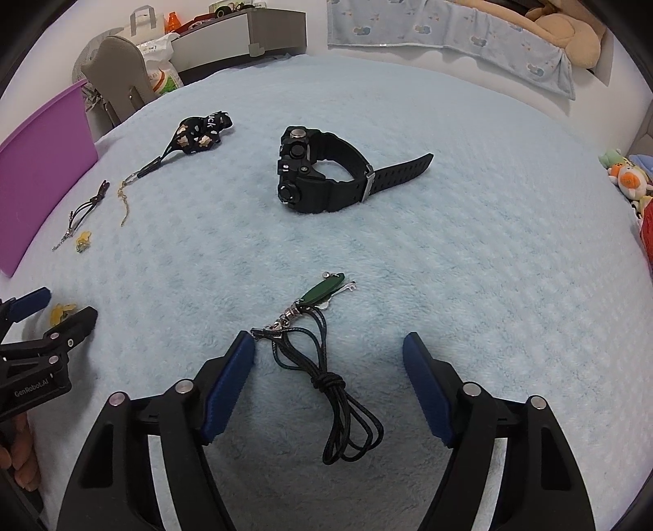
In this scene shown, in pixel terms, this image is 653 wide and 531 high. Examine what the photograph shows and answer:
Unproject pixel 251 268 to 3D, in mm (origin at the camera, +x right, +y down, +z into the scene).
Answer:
(-42, -6, 134)

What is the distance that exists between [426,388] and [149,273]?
16.6 centimetres

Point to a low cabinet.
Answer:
[244,32]

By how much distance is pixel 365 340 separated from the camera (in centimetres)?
11.2

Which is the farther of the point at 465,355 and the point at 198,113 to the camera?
the point at 198,113

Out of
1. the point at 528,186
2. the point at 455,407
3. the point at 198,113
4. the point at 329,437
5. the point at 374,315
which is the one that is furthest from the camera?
the point at 198,113

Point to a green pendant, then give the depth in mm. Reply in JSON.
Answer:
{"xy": [322, 291], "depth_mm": 123}

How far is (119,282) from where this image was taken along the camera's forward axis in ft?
0.421

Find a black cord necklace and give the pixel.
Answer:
(326, 380)

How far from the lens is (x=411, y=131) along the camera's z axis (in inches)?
9.64

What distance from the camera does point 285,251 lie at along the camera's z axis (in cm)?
14.1

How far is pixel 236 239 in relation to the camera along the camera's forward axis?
0.147m

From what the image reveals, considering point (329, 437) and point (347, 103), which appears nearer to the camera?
point (329, 437)

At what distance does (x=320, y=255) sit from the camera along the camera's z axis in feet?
0.457

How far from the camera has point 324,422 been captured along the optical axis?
91mm

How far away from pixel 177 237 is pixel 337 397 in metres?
0.144

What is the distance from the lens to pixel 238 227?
153 mm

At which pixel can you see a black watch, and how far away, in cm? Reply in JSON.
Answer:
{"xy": [314, 179], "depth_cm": 14.1}

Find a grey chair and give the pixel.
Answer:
(118, 69)

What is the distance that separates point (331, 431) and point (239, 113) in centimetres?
39.2

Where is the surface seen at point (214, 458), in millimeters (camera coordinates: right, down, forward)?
(-49, 77, 79)

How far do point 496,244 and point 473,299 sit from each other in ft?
0.187
